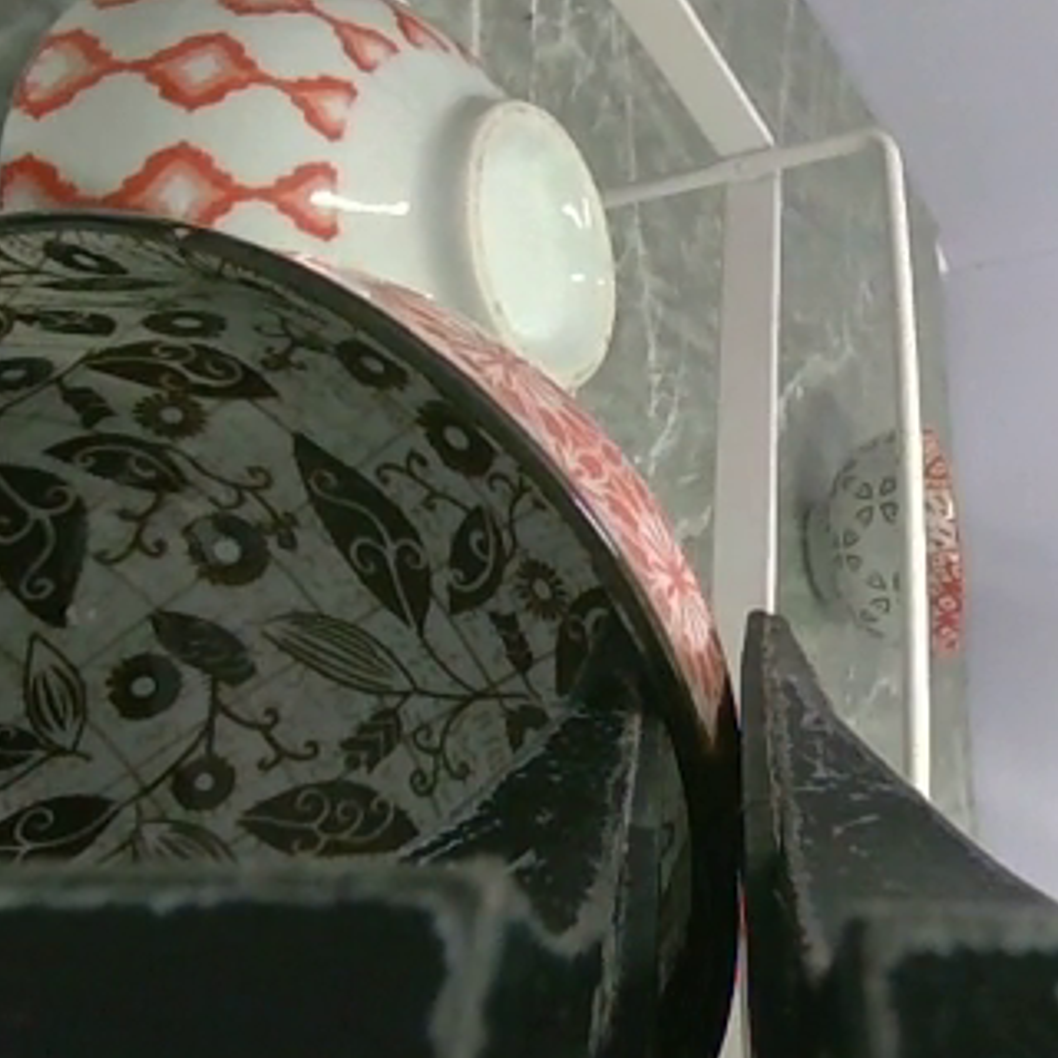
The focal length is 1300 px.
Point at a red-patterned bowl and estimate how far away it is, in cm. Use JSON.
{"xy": [299, 120], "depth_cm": 18.5}
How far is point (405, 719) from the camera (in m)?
0.168
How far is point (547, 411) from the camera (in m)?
0.126
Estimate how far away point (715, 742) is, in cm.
11.8
